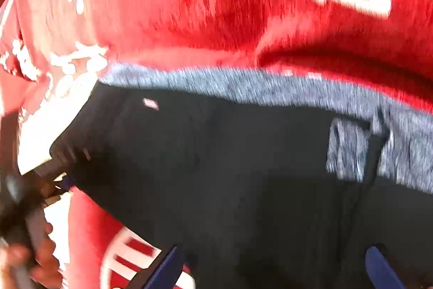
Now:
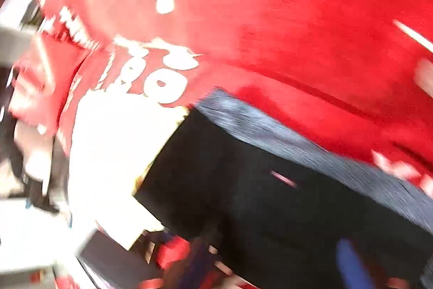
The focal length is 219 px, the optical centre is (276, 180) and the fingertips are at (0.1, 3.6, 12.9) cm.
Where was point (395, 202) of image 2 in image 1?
[260, 94]
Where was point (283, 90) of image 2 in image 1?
[162, 51]
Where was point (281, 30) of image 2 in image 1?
out of view
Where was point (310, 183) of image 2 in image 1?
[167, 100]
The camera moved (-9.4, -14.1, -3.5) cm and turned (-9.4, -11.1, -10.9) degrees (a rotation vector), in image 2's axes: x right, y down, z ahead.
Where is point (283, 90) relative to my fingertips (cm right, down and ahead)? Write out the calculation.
In image 1: (162, 51)
Lens distortion: too large to triangulate
Depth by eye: about 26.6 cm
Right of the camera: about 0.8 cm
Down from the camera: about -11.7 cm
Offset = (right, down, depth) - fingertips = (0.8, -11.7, 26.6) - (0.1, 3.6, 12.9) = (0.7, -15.3, 13.7) cm
Is that point where the fingertips would close? no
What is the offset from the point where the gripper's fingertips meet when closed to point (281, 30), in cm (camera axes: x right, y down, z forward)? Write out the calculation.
In image 1: out of view, so can't triangulate
Depth by eye: about 16.8 cm
Right of the camera: about 0.4 cm
Down from the camera: about -13.9 cm
Offset = (right, down, depth) - fingertips = (0.4, -13.9, 16.8) - (0.1, 3.6, 12.9) = (0.3, -17.5, 3.9) cm
Is that point where the fingertips would close? no
